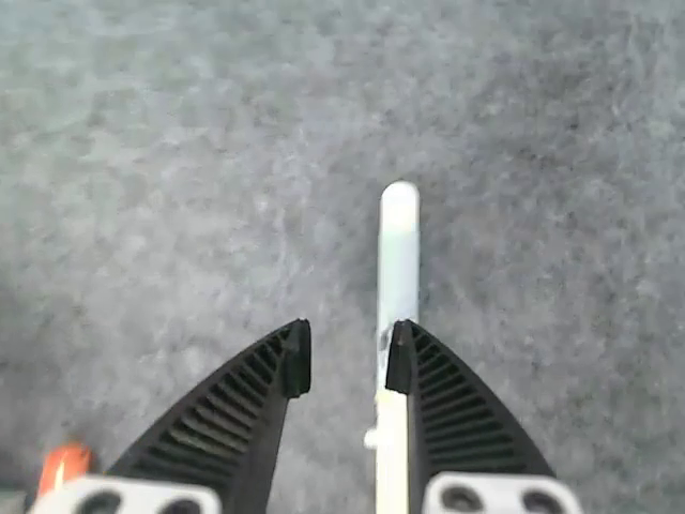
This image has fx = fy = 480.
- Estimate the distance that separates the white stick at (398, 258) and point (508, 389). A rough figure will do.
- I get 0.06 m.
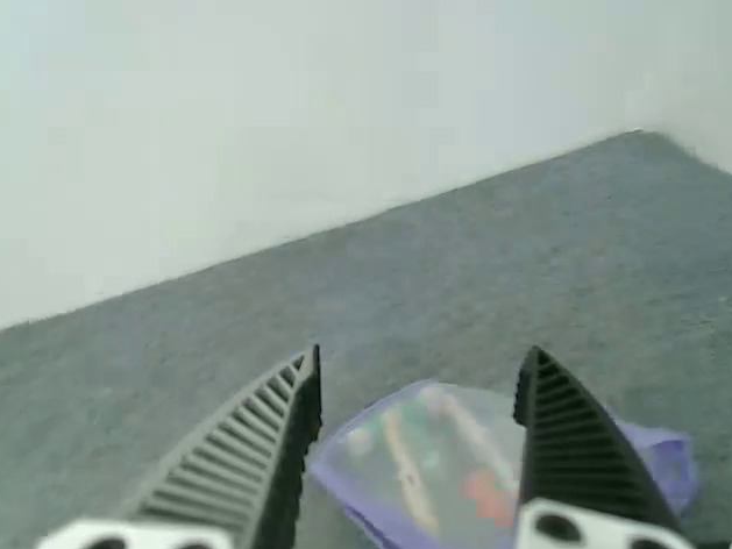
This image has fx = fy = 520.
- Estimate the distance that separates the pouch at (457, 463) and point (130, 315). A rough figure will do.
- I get 0.33 m.
